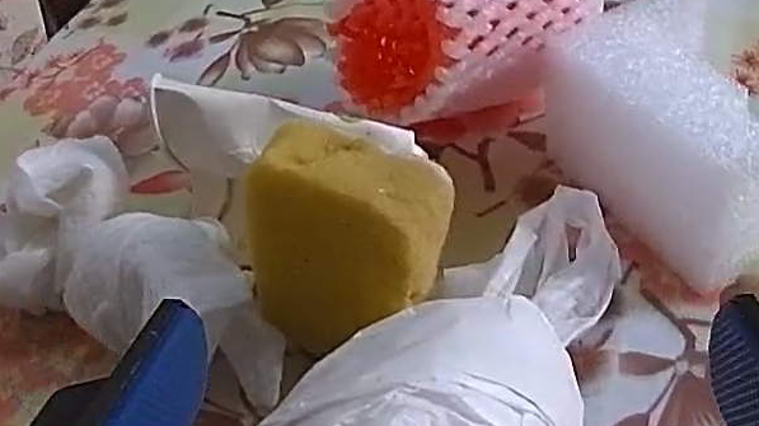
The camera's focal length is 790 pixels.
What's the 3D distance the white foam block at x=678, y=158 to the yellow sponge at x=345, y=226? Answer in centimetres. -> approx. 9.2 cm
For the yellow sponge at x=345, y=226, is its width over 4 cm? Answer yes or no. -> yes
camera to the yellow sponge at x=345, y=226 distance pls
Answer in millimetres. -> approx. 181 mm
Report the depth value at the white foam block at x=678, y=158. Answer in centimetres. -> approx. 20.8 cm
